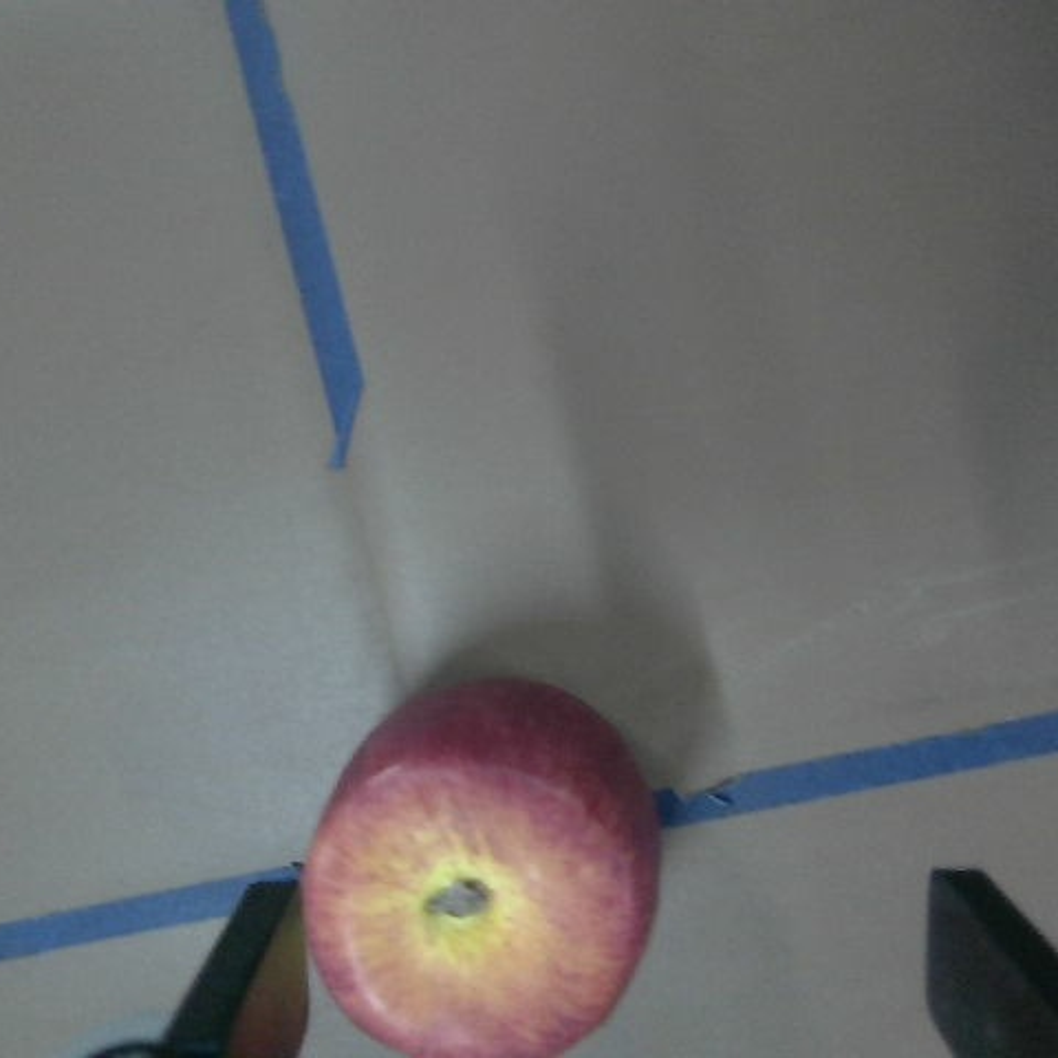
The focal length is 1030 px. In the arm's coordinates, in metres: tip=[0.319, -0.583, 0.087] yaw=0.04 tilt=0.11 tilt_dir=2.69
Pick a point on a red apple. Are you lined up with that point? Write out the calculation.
Red apple: at (479, 865)
Spot straight below the gripper: (614, 822)
Offset right in the image ~ -0.026 m
Offset up in the image ~ -0.007 m
Image right, in the arm's axes = (cos(yaw), sin(yaw)) = (cos(0.04), sin(0.04)) = (0.999, 0.040)
Image up, in the arm's axes = (-sin(yaw), cos(yaw)) = (-0.040, 0.999)
Move = offset right * image right + offset up * image up = -0.026 * (0.999, 0.040) + (-0.007) * (-0.040, 0.999) = (-0.026, -0.008) m
Target = tip + move = (0.319, -0.583) + (-0.026, -0.008) = (0.293, -0.591) m
Distance to move = sqrt((-0.026)**2 + (-0.008)**2) = 0.027 m
Lined up (within 0.02 m)? 0.027 >= 0.02, so no
